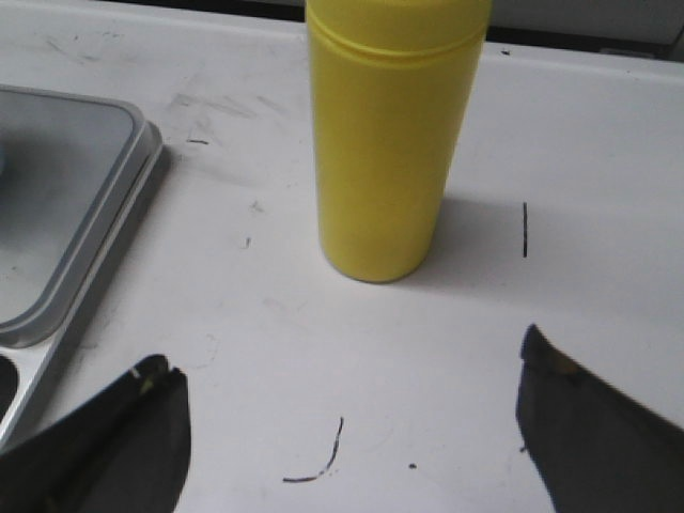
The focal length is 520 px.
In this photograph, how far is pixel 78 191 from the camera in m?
0.272

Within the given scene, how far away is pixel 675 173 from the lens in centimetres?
32.7

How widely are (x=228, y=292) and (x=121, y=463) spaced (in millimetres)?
196

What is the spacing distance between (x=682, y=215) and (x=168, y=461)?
0.316 meters

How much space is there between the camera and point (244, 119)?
35.4cm

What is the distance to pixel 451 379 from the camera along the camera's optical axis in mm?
254

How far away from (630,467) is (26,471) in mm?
82

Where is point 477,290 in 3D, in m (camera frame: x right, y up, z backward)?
(0.074, -0.025, -0.282)

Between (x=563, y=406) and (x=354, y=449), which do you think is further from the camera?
(x=354, y=449)

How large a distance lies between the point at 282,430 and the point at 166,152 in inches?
7.54

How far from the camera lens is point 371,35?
159mm

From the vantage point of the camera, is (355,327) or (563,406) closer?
(563,406)

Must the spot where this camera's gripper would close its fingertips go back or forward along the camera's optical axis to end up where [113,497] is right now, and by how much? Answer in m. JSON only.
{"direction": "back", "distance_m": 0.033}

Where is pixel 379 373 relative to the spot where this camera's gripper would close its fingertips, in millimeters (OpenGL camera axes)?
(17, -31, -139)

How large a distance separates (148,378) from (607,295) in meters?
0.254

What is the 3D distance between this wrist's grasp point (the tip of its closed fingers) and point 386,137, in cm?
10.4

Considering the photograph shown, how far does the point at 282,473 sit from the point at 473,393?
9.5 centimetres

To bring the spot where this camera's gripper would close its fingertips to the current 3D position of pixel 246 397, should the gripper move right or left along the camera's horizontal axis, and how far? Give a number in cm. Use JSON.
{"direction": "left", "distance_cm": 4.7}

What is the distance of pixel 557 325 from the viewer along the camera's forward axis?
10.63 inches

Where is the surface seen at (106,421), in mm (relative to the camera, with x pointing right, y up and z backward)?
(-37, -28, -84)

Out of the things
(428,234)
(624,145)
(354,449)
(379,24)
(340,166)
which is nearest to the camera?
(379,24)

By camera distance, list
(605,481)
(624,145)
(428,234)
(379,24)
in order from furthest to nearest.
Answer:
(624,145) > (428,234) > (379,24) > (605,481)

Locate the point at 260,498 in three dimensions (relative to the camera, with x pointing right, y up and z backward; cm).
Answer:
(-3.3, -10.8, -22.5)

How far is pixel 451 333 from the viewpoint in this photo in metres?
0.267

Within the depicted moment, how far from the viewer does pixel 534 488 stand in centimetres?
22.7

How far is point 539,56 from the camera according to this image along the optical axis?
1.268 ft

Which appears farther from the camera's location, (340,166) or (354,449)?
(354,449)
